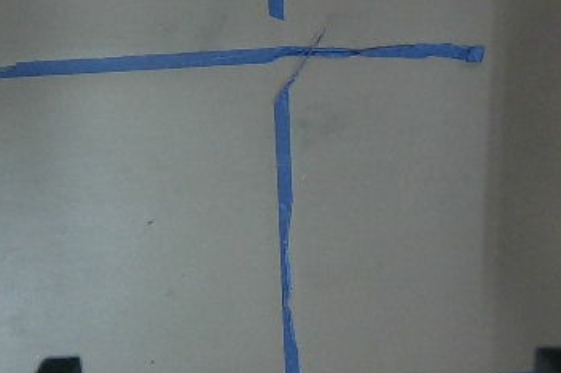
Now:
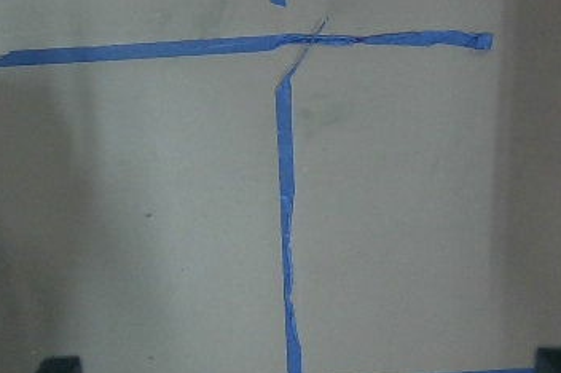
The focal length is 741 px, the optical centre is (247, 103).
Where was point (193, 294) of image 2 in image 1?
[194, 299]
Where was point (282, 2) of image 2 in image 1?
[281, 16]
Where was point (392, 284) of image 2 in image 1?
[388, 290]
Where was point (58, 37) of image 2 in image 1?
[63, 49]
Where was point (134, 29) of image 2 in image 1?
[137, 42]
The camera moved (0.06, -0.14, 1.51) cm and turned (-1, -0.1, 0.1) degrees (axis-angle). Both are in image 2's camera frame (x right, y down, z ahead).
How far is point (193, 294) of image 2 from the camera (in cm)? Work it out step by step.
Same point in image 1: (194, 299)
Lens distortion: small
Without the rotation = (194, 299) rotated by (1, 0.1, -0.1) degrees = (196, 285)
Disparity in y = 285 − 294 = -9 px, too small to triangulate
Depth by eye ≈ 49.5 cm
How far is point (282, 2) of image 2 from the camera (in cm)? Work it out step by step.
Same point in image 1: (281, 16)
Lens distortion: small
Without the rotation = (281, 16) rotated by (1, 0.1, -0.1) degrees = (282, 3)
Disparity in y = 3 − 2 = 1 px, too small to triangulate
Depth by eye ≈ 46.7 cm
